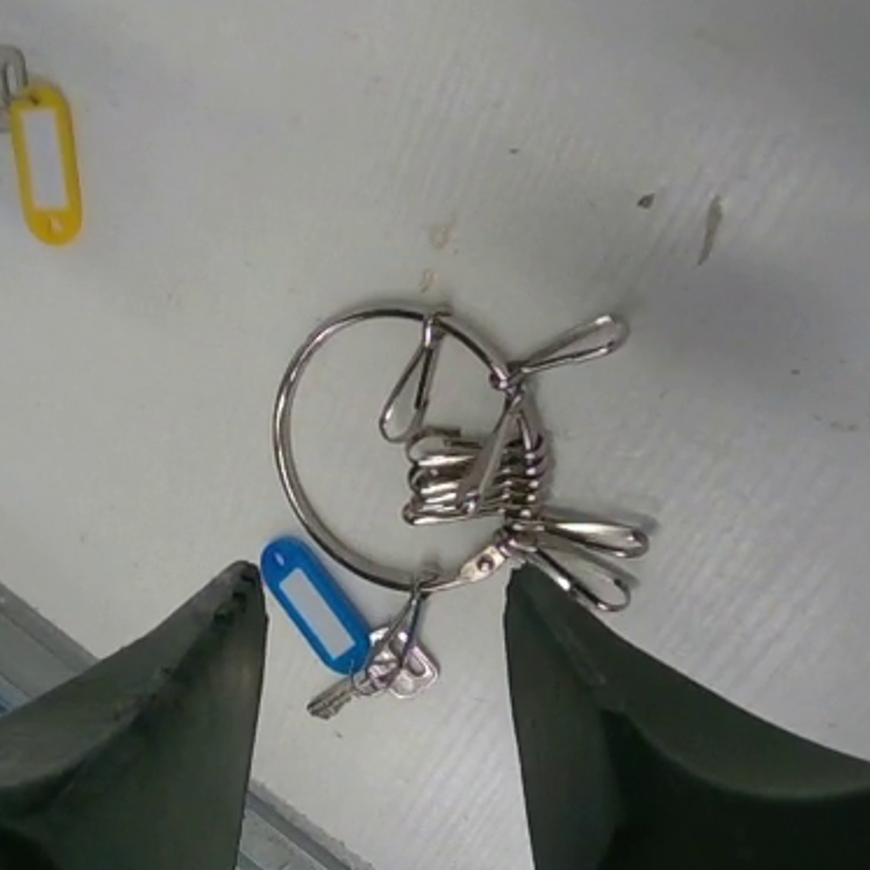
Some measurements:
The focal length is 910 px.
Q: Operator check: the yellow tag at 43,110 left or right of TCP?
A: Relative to the gripper, the yellow tag at 43,110 is on the left.
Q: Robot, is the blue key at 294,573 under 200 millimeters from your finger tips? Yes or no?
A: Yes
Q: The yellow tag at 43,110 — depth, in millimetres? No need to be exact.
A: The depth of the yellow tag at 43,110 is 281 millimeters.
